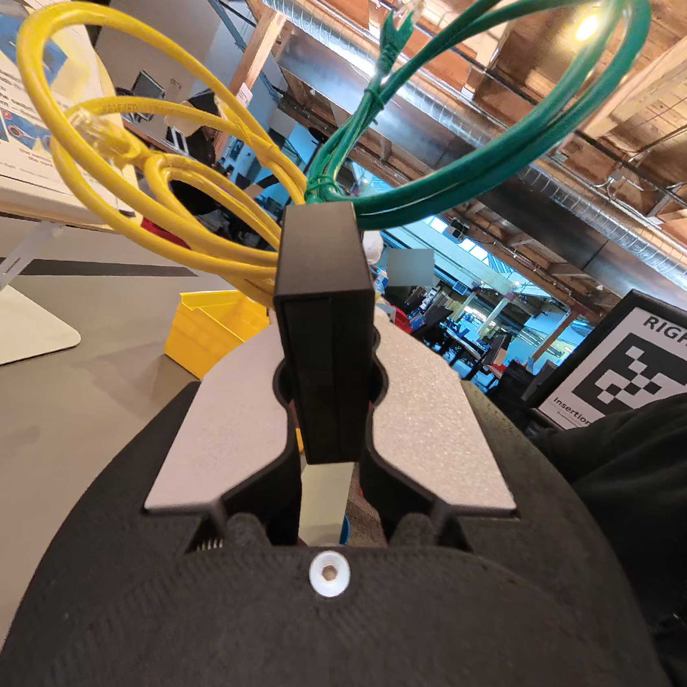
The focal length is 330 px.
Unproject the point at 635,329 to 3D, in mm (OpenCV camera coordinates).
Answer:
(546, -27, 639)

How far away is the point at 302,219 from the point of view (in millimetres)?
103

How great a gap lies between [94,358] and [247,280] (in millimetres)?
401

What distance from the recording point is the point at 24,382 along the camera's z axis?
0.322m

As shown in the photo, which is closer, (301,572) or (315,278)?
(301,572)

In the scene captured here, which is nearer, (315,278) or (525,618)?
(525,618)

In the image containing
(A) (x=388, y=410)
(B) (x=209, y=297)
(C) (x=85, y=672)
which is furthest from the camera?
(B) (x=209, y=297)

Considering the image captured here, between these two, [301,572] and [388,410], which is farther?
[388,410]

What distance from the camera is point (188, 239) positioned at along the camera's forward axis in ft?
0.347

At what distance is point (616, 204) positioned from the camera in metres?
3.548

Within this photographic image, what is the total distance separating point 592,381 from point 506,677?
2.572 feet

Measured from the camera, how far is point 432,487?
0.065 m

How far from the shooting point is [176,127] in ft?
8.033

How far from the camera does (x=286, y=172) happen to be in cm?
16.2

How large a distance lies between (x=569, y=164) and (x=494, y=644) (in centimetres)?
509.5

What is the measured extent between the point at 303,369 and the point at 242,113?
142mm

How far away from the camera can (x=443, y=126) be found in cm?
407.1

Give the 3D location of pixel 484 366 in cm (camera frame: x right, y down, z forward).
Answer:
(173.5, 28.8, 413.7)

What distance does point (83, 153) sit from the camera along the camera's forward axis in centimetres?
9.3

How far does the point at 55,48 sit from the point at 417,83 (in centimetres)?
413.7

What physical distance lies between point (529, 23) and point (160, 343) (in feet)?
13.915

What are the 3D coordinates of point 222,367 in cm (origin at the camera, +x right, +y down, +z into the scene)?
(-3.7, 0.7, 9.6)

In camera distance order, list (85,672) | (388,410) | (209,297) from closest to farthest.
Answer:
(85,672) → (388,410) → (209,297)
